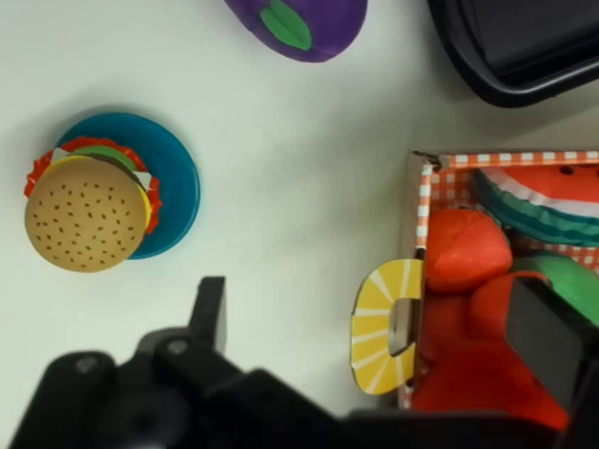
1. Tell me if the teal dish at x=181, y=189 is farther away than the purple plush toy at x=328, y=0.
yep
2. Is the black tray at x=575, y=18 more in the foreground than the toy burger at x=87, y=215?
nope
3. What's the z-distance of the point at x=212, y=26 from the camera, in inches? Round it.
13
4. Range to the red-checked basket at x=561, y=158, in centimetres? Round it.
27
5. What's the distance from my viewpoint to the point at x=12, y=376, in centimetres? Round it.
39
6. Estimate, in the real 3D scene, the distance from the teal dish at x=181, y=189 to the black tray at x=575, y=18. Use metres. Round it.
0.27
